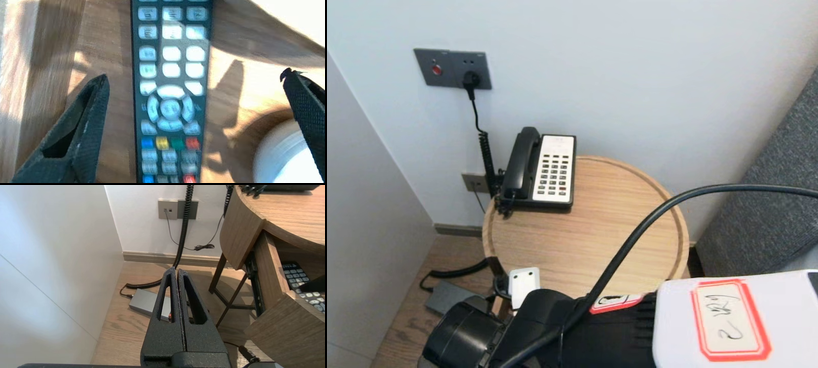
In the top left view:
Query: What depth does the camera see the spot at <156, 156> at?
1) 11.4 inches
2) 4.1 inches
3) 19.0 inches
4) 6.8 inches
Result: 4
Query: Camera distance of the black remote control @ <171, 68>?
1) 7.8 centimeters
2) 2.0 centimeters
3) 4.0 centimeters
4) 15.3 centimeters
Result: 4
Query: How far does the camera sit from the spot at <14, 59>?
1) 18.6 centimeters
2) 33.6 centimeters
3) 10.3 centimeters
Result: 3
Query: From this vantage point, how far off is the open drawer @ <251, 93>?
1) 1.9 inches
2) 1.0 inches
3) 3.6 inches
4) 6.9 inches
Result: 4
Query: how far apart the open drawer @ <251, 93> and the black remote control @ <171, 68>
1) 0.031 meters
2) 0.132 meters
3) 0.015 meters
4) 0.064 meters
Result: 4
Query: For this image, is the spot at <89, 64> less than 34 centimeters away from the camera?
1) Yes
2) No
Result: 1
